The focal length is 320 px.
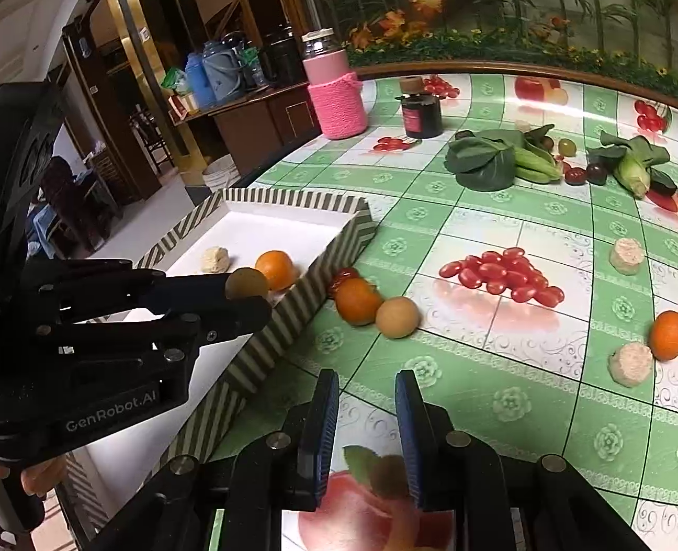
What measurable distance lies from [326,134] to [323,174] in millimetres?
137

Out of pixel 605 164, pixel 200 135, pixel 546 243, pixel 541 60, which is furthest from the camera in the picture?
pixel 200 135

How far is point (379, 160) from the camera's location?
40.0cm

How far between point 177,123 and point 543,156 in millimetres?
2077

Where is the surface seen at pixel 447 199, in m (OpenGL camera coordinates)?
(0.106, 0.077, -0.301)

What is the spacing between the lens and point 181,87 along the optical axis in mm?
1508

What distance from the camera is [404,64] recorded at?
1.048 metres

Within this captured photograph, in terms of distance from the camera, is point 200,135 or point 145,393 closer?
point 145,393

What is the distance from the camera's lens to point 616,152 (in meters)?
0.240

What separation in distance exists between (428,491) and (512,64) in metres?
1.276

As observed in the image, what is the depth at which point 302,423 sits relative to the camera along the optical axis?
88 mm

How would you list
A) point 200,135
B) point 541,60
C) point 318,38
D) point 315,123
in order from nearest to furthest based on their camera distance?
point 318,38 < point 541,60 < point 315,123 < point 200,135

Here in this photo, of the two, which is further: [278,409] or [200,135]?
[200,135]

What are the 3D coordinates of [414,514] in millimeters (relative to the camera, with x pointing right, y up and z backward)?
(35, -118, -124)

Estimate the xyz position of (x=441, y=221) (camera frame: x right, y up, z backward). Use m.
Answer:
(0.092, 0.050, -0.278)

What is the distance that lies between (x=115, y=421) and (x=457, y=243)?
0.255 meters

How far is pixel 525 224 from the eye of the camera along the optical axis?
248 millimetres

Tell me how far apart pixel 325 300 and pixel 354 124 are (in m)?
0.348

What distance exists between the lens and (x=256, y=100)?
1314 millimetres

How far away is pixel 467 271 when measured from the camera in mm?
229

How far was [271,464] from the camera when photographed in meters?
0.068

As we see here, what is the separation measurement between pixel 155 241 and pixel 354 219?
2.511 meters

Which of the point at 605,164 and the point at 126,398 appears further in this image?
the point at 605,164
